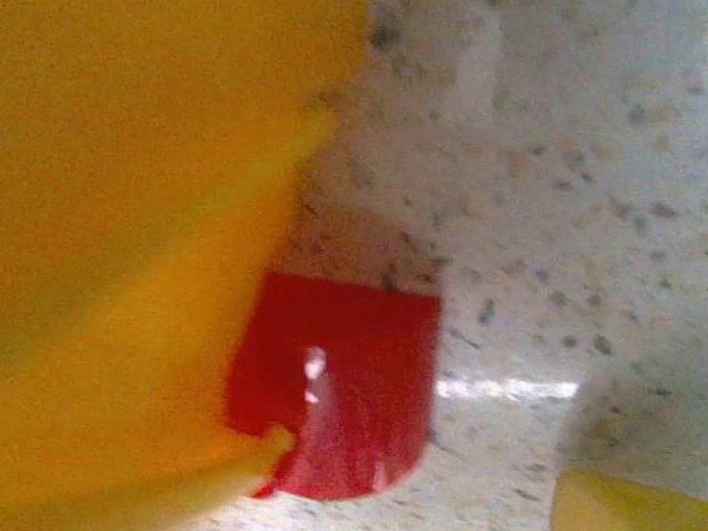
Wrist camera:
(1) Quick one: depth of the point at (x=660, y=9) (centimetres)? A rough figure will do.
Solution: 6
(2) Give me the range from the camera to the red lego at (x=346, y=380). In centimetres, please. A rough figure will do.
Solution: 8
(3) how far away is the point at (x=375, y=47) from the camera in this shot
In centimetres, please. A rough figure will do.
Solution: 8
